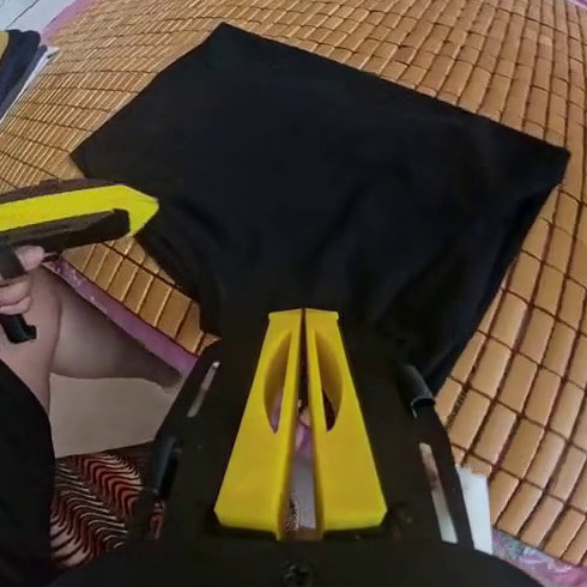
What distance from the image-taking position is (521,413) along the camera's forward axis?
0.776 ft

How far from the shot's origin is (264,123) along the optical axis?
38.5 cm

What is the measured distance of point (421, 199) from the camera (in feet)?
1.03

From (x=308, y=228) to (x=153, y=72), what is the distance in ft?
1.47

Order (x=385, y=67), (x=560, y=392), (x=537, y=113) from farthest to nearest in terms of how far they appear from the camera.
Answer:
1. (x=385, y=67)
2. (x=537, y=113)
3. (x=560, y=392)

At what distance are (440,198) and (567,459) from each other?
0.906ft

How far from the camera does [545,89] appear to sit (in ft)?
1.13

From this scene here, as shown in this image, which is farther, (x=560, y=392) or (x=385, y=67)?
(x=385, y=67)

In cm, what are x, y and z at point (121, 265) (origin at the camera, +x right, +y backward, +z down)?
(-20.1, -36.4, -3.4)

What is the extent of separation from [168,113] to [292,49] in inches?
8.23

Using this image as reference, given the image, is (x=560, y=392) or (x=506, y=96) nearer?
(x=560, y=392)

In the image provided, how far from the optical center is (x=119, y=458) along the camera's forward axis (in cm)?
53.7

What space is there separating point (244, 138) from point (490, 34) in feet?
1.48

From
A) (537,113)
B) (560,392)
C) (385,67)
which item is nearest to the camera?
(560,392)

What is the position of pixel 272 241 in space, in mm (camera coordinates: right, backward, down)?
(-21, -328, -51)

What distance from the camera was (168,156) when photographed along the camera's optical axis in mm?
399

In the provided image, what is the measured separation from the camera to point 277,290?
0.31 m

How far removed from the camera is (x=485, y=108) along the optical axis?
0.35 m

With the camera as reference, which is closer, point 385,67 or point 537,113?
point 537,113

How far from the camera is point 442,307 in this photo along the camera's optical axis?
27.2 cm

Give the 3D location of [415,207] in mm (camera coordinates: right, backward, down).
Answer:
(119, -312, -85)

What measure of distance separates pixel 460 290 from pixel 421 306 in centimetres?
3.8

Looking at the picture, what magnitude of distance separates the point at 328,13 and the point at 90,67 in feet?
1.70
